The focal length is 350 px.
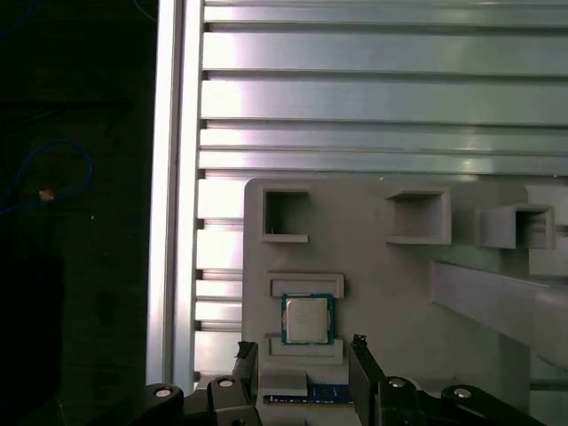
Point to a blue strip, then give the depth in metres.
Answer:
[330,391], 0.252 metres

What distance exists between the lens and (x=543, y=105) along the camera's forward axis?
0.901 feet

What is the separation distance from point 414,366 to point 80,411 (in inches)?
48.58

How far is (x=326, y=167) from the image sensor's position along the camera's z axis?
0.277 meters

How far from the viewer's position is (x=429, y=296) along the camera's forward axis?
264mm

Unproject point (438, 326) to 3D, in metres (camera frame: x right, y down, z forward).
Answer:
(0.117, 0.082, 0.263)

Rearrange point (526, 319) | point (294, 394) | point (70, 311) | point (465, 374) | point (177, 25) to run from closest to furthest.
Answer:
point (526, 319)
point (294, 394)
point (465, 374)
point (177, 25)
point (70, 311)

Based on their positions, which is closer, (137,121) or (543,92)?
(543,92)

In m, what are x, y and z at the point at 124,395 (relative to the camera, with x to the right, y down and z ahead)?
(-0.508, 0.567, 1.105)

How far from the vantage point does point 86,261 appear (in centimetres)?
112.4

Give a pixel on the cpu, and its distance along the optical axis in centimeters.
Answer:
(308, 319), 25.2 centimeters

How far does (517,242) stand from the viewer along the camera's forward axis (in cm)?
25.4

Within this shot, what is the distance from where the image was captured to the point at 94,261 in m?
1.124

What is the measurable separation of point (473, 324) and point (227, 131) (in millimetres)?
241

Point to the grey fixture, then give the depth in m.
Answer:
(399,284), 0.265 m

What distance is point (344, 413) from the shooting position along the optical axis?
0.860ft

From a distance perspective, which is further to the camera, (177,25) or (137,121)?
(137,121)

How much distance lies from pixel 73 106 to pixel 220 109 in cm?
100.8

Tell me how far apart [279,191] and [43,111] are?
123.0 centimetres

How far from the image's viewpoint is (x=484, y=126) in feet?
0.906
